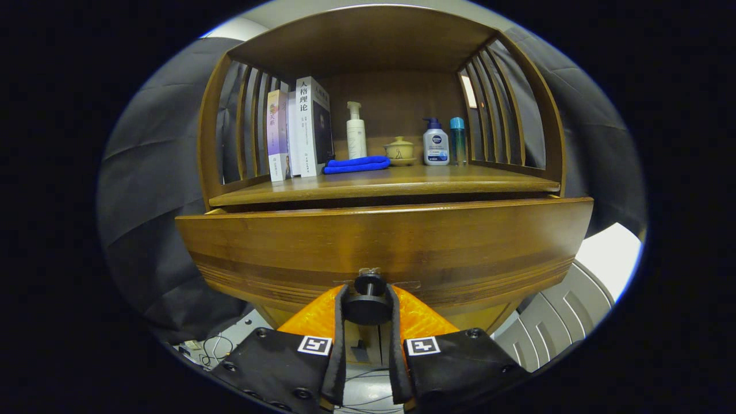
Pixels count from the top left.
### Range to the wooden cabinet near x=382, y=115 (cm)? A rough figure will do. Answer in a sentence.
The wooden cabinet near x=382, y=115 has a depth from the camera of 47 cm.

### Range to the drawer near x=385, y=247 (cm)? A rough figure will do. Answer in a sentence.
The drawer near x=385, y=247 has a depth from the camera of 14 cm.

### Range to the folded blue cloth near x=356, y=164 (cm)? A rough figure will do. Answer in a sentence.
The folded blue cloth near x=356, y=164 has a depth from the camera of 37 cm.

### Range to the white pump bottle near x=356, y=134 (cm)? A rough figure will do. Answer in a sentence.
The white pump bottle near x=356, y=134 has a depth from the camera of 40 cm.

### Range to the blue pump near x=436, y=144 (cm)? A rough figure will do. Answer in a sentence.
The blue pump near x=436, y=144 has a depth from the camera of 40 cm.

### Range to the point at x=320, y=321 (cm)? A rough figure will do. Answer in a sentence.
The point at x=320, y=321 has a depth from the camera of 9 cm.

